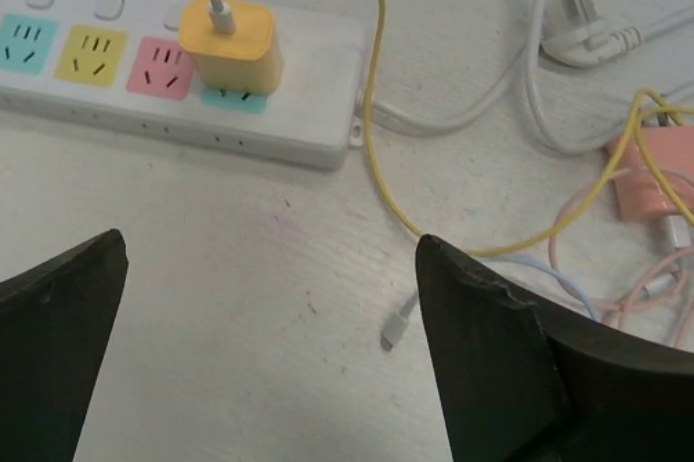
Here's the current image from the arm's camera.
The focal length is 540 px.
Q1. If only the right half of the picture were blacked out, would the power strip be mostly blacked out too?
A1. No

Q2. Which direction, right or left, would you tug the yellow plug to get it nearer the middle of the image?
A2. Right

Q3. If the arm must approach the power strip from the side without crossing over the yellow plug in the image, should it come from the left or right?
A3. Left

